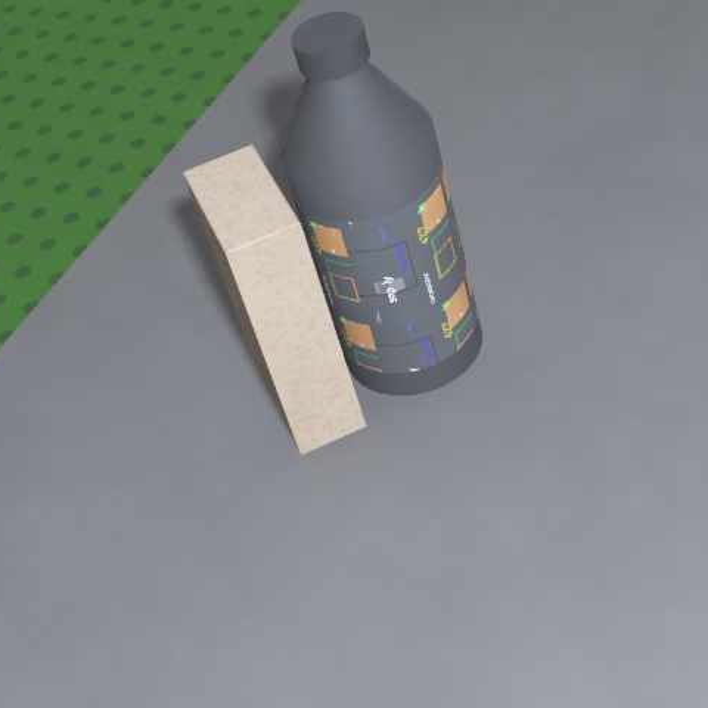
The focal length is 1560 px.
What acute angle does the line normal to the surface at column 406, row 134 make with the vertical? 60°.
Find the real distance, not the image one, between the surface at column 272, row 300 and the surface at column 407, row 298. 2.6 inches.
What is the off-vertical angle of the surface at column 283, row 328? 0°.
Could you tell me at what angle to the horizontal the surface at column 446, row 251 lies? 90°.
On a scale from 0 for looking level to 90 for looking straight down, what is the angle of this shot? 42°.
